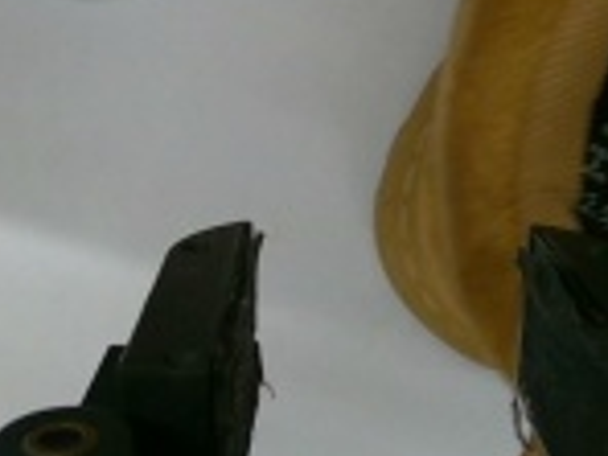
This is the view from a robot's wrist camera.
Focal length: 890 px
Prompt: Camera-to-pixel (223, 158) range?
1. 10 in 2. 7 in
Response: 1

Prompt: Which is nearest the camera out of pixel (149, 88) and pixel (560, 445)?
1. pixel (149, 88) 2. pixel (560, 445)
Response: 2

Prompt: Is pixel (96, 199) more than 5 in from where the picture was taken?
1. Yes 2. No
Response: 1

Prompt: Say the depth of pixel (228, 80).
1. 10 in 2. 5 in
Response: 1

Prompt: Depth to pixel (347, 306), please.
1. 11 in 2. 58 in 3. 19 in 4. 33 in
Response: 1

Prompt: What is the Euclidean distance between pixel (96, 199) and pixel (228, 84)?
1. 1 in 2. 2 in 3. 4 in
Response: 2

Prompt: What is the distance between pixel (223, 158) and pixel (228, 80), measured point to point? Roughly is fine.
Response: 1 in

